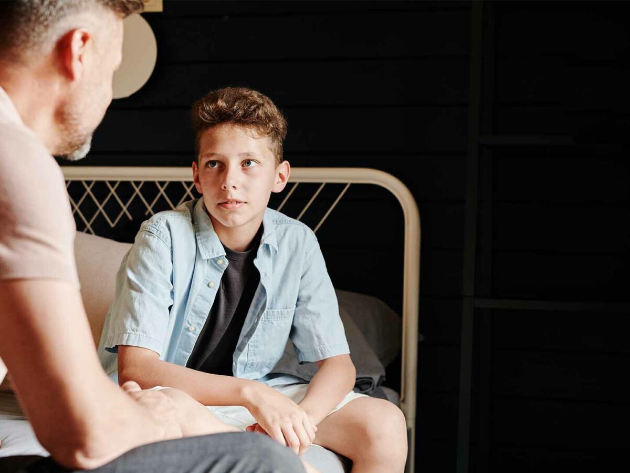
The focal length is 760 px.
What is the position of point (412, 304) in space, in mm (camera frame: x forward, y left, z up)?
(2114, -271, -190)

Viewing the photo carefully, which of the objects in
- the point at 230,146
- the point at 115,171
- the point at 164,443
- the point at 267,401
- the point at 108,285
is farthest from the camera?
the point at 115,171

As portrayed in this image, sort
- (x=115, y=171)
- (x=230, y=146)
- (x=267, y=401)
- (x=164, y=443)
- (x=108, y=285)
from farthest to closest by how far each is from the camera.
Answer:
(x=115, y=171) → (x=108, y=285) → (x=230, y=146) → (x=267, y=401) → (x=164, y=443)

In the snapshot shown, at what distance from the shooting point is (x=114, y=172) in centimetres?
235

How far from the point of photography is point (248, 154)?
5.30 ft

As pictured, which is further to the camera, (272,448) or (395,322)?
(395,322)

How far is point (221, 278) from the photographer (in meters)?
1.67

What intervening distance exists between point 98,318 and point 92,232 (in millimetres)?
659

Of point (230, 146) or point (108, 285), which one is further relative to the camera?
point (108, 285)

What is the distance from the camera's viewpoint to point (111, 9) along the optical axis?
0.95 metres

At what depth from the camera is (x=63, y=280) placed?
2.55 ft

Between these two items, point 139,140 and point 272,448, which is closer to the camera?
point 272,448

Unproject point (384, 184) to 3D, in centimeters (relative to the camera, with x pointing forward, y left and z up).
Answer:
(219, -20, 15)

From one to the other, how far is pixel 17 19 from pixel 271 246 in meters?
0.89

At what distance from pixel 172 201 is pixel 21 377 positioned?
167 cm

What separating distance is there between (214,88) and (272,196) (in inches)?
15.5

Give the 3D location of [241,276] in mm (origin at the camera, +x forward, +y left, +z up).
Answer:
(1687, 165, -90)

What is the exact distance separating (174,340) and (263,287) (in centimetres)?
23

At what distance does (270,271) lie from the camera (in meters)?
1.68

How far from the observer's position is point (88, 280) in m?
1.91

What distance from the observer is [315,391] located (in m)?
1.55

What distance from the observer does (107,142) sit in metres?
2.46

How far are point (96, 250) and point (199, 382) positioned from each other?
68 centimetres
